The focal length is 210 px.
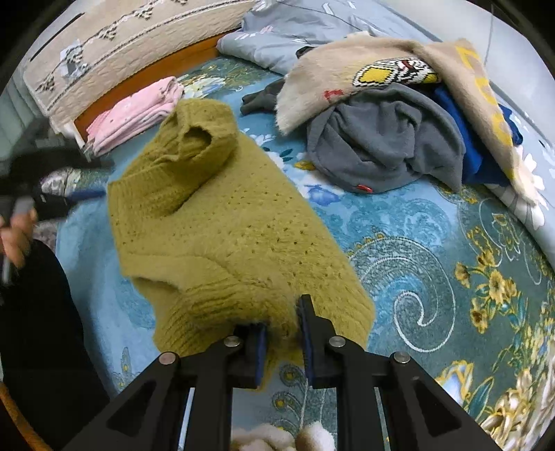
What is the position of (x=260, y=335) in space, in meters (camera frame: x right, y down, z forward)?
(-0.009, 0.040, 0.086)

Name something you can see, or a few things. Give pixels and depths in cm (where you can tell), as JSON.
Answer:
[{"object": "blue floral blanket", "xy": [433, 263], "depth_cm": 19.5}, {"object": "grey quilt", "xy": [298, 31]}, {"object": "folded pink garment", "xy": [135, 111], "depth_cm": 39.8}, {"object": "headboard", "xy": [114, 35]}, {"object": "sweater", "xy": [222, 236]}, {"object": "beige fleece", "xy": [381, 69]}]

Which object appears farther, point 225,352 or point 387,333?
point 387,333

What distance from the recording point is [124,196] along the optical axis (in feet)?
0.598

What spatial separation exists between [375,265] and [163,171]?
240mm

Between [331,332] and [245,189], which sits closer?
[331,332]

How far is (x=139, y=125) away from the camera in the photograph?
0.423 m

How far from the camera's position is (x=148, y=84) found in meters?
0.598

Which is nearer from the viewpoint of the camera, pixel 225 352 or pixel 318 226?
pixel 225 352

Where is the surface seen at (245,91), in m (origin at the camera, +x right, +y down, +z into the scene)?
(-0.092, -0.387, 0.435)

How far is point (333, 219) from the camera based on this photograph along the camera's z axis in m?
0.237

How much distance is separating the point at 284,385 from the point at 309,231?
14.0 centimetres

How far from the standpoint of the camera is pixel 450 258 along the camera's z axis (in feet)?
0.631

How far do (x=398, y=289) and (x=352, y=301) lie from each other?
3.33 inches

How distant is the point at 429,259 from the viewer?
7.77 inches

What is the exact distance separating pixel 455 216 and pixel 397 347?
0.620 feet

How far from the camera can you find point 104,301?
9.03 inches

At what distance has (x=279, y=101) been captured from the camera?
28.5cm
